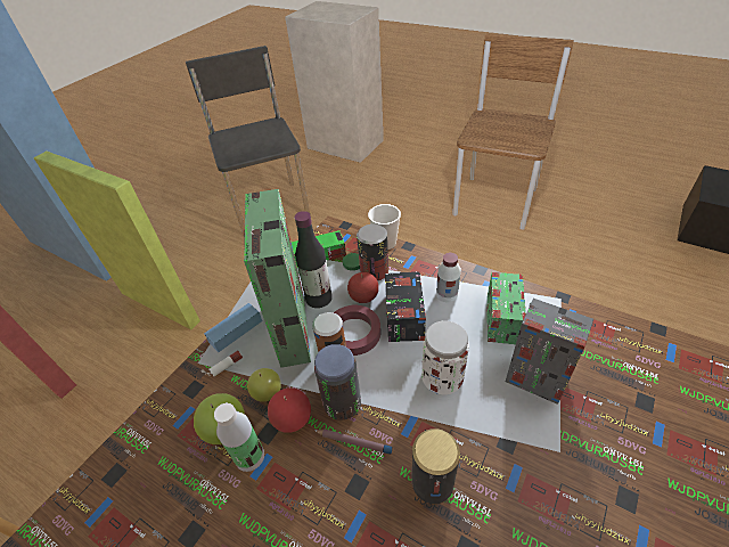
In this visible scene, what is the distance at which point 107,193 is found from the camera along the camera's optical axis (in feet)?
5.404

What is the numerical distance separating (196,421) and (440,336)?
429 millimetres

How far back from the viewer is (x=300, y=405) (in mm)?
768

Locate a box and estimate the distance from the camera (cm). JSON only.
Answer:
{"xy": [505, 307], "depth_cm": 87.0}

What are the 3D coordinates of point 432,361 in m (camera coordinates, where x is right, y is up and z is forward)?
(0.114, -0.149, 0.769)

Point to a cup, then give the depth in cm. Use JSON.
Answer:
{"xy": [386, 217], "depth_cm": 111.7}

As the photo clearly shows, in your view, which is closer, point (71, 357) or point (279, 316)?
point (279, 316)

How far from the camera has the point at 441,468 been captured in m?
0.620

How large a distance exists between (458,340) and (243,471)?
0.419 meters

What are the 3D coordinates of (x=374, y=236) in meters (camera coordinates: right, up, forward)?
(0.021, 0.079, 0.969)

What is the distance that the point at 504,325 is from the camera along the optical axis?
2.833 ft

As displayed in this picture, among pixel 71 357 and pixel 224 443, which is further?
pixel 71 357

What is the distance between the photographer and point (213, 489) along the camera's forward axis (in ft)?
2.426

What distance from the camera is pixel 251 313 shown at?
0.957 m

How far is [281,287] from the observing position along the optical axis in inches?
29.25

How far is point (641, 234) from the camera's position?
2428mm

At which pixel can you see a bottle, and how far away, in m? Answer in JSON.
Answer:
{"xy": [311, 263], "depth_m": 0.904}

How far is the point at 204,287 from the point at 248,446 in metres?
1.779

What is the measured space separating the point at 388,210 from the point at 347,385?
50.5 cm

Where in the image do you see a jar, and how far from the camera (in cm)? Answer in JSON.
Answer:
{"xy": [444, 357], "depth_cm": 74.9}
